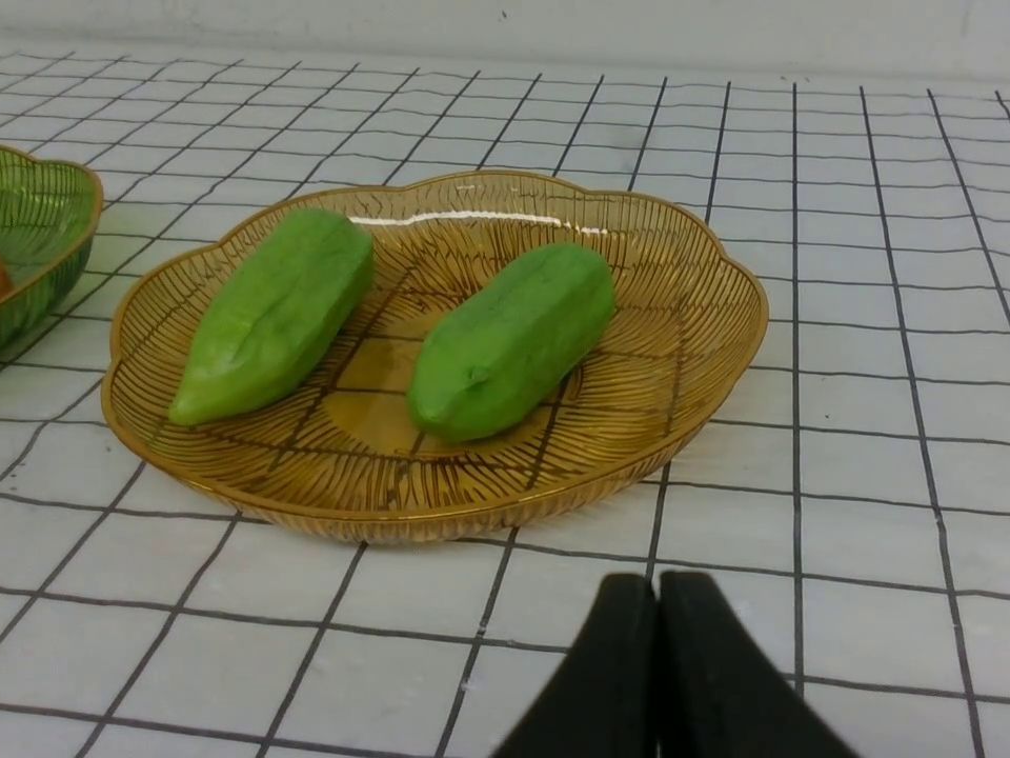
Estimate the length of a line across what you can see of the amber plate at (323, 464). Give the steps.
Actual size ~ 24.0 cm
Edge pixels: (102, 402), (767, 315)
Size in pixels = sqrt((767 - 102)**2 + (402 - 315)**2) = 671 px
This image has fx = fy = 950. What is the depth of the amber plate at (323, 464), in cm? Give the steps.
Depth = focal length * actual size / size in pixels = 950 * 24.0 / 671 = 34.0 cm
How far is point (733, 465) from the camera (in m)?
0.357
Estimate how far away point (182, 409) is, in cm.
35.0
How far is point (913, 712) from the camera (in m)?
0.270
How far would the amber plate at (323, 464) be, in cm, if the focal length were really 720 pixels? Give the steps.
Depth = focal length * actual size / size in pixels = 720 * 24.0 / 671 = 25.8 cm
